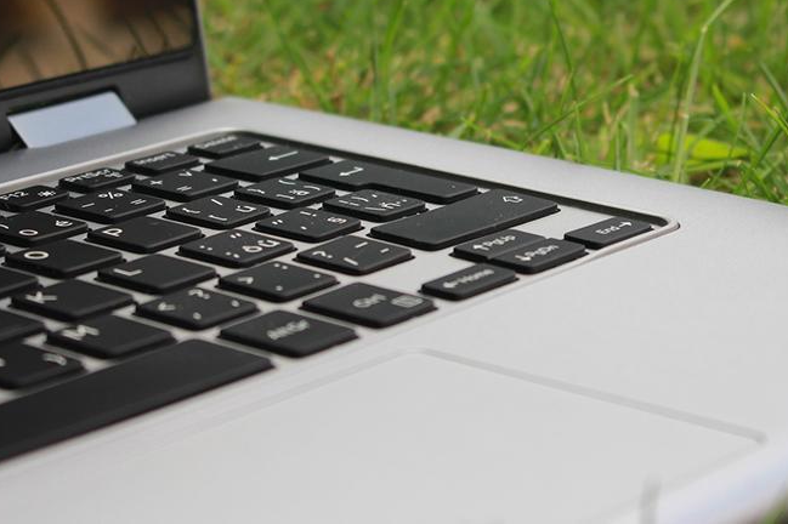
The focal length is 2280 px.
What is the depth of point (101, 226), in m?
0.359
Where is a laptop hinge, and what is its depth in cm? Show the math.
Position in the image: (72, 120)
Endpoints: (15, 130), (128, 109)
Span in pixels = √((128 − 15)² + (130 − 109)²) = 115 px
Physical span ≈ 2.1 cm
Distance = focal length × physical span ÷ span in pixels = 2280 × 2.1 ÷ 115 = 41.6 cm
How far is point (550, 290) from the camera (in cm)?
33.2
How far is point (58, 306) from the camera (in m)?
0.322
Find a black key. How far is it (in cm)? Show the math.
Position in the image: (464, 220)
Endpoints: (374, 237), (556, 205)
Span in pixels = √((556 − 374)² + (237 − 205)²) = 185 px
Physical span ≈ 2.9 cm
Distance = focal length × physical span ÷ span in pixels = 2280 × 2.9 ÷ 185 = 35.7 cm
